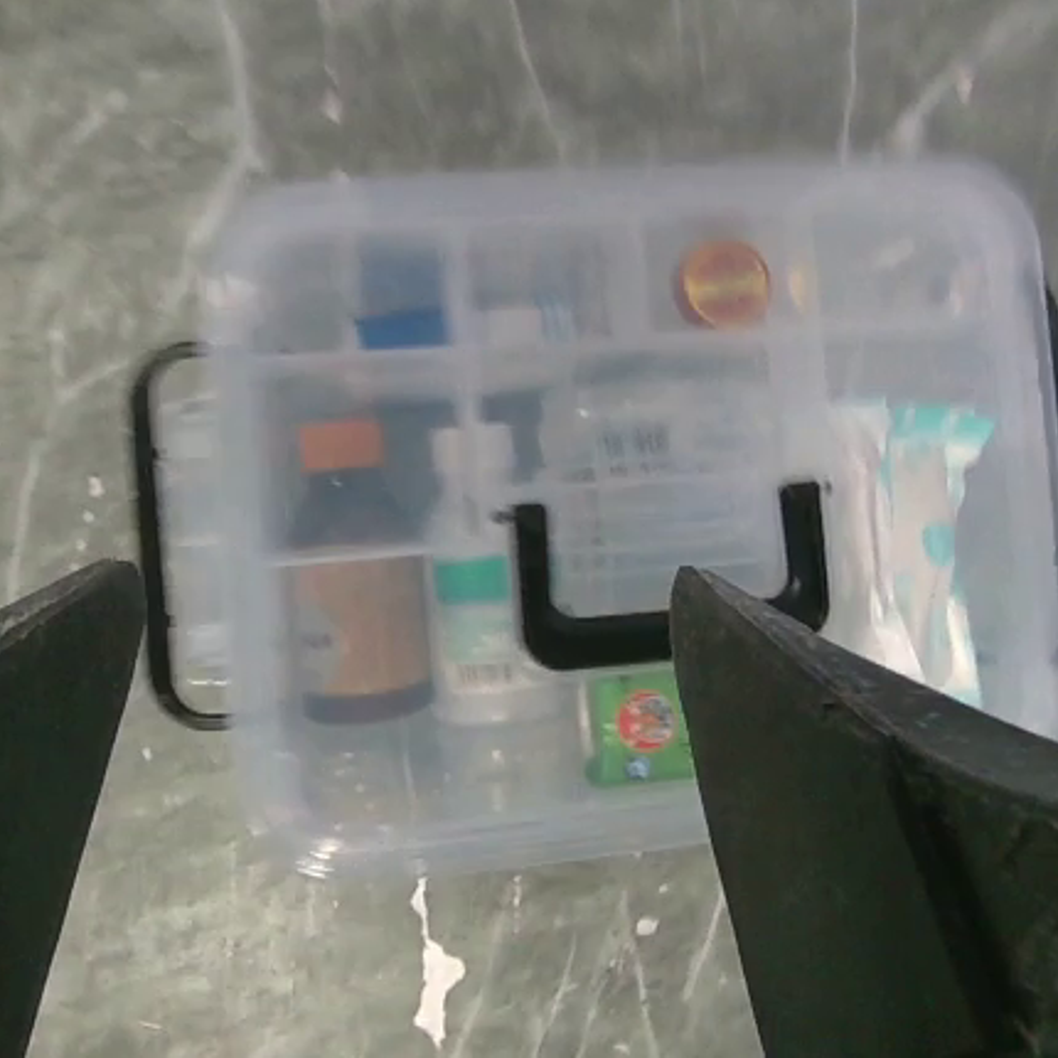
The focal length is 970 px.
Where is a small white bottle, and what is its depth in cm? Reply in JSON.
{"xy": [488, 682], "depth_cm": 23.2}
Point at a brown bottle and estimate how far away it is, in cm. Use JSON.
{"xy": [357, 621], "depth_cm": 22.9}
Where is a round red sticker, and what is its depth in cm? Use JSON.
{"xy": [648, 724], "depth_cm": 23.9}
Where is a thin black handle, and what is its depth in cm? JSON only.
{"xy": [567, 640], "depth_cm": 22.9}
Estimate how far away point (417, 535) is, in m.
0.23
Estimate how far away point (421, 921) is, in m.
0.36
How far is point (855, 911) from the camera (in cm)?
8.7
